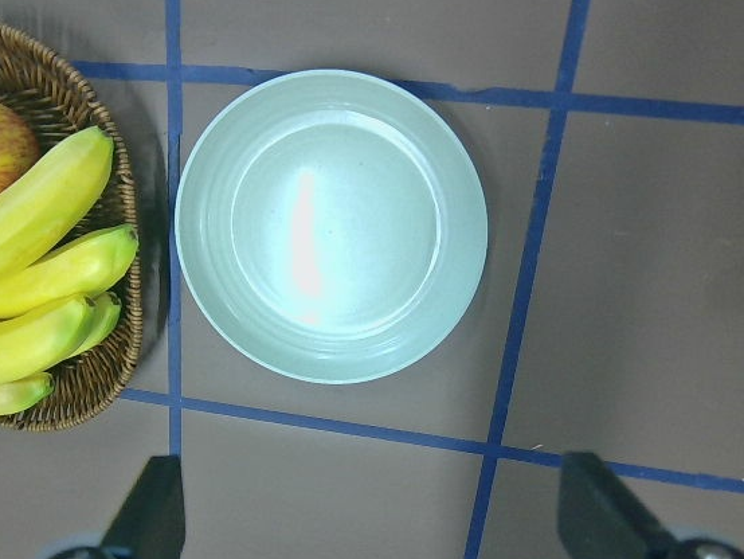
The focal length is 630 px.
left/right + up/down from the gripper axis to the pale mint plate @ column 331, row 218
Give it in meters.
left 0.013 m, then up 0.048 m
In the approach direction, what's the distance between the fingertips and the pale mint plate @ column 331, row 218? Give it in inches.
10.2 in
